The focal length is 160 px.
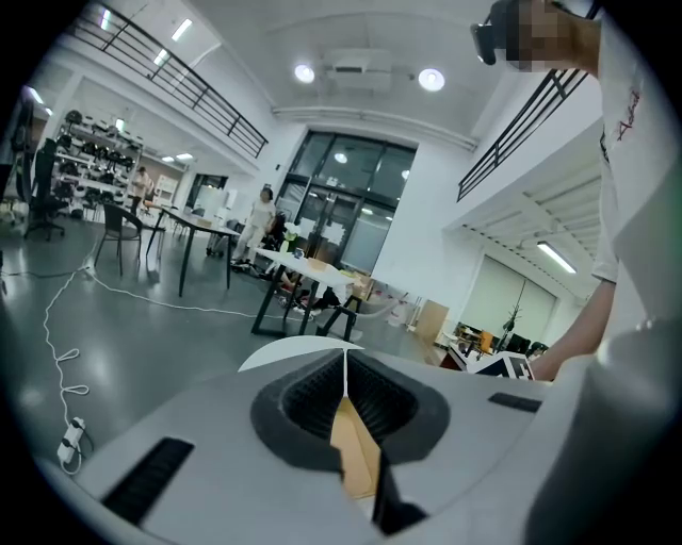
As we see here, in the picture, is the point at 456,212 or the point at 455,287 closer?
the point at 456,212

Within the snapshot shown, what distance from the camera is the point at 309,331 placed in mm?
1686

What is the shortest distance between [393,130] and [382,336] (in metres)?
5.123

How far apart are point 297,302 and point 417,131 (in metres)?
5.038

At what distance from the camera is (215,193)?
13.672 feet

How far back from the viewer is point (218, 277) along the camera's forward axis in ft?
6.570

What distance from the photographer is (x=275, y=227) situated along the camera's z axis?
398.3 centimetres

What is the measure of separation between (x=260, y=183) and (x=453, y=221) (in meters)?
5.332

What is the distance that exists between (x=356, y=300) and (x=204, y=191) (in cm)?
665.8

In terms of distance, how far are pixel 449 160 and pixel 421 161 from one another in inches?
30.54

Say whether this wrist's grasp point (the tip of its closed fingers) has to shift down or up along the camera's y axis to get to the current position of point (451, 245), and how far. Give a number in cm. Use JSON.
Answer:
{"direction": "up", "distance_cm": 61.3}

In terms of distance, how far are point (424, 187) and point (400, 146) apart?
1701mm

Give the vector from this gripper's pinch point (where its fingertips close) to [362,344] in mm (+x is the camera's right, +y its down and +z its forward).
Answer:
(243, 927, 1860)

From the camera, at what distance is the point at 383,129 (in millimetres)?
3613

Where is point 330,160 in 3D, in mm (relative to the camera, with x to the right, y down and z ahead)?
(-384, -3327, 4380)

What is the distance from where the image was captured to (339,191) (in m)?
4.211

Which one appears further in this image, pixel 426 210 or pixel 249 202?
pixel 249 202

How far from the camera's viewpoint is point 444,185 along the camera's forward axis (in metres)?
3.363

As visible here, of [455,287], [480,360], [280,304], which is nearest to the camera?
[480,360]

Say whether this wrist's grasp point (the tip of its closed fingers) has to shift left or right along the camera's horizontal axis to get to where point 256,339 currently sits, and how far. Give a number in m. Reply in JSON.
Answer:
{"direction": "left", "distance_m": 0.765}

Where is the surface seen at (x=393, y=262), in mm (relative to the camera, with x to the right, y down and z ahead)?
(1173, -153, 3671)

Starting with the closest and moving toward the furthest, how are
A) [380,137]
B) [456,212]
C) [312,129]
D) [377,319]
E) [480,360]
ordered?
1. [377,319]
2. [480,360]
3. [456,212]
4. [380,137]
5. [312,129]

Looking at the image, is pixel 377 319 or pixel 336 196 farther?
pixel 336 196

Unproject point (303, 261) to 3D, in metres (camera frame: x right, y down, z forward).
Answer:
(-0.367, -0.069, 1.443)

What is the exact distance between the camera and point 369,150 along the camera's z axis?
412.5 cm

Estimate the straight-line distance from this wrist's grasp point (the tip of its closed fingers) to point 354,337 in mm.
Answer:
1066

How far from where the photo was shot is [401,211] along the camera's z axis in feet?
11.845
